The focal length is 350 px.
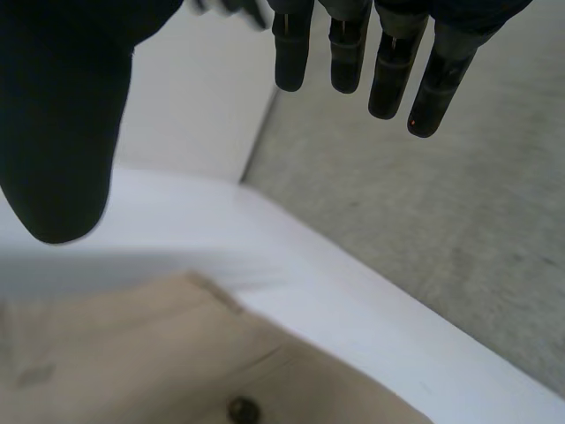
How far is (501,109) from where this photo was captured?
22.60 inches

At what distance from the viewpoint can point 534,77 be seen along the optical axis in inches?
21.47

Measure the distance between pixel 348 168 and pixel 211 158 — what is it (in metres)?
0.364

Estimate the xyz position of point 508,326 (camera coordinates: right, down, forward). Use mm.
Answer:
(365, 187, 550)

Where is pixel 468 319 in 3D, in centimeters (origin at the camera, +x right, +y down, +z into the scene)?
(32.2, 18.8, 58.9)

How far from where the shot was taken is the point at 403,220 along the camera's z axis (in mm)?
680

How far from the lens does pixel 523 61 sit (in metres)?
0.556

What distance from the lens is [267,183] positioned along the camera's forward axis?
94.3 centimetres

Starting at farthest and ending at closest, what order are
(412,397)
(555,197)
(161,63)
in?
(161,63)
(555,197)
(412,397)

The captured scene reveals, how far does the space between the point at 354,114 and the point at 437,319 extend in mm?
449

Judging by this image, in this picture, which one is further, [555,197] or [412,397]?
[555,197]

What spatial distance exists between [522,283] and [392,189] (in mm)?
270

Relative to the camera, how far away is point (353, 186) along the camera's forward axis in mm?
761

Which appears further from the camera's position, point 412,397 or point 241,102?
point 241,102

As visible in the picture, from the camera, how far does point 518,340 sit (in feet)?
1.771

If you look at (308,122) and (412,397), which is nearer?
(412,397)

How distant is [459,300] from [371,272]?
16.6cm

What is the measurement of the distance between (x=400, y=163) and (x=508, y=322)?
0.331m

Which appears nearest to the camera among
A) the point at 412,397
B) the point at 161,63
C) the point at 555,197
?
the point at 412,397

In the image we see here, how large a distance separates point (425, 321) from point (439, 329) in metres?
0.024

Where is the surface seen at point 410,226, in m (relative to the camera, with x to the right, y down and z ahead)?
(0.253, 0.034, 0.668)

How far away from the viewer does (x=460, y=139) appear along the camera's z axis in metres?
0.617

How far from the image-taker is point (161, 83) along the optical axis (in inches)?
29.23
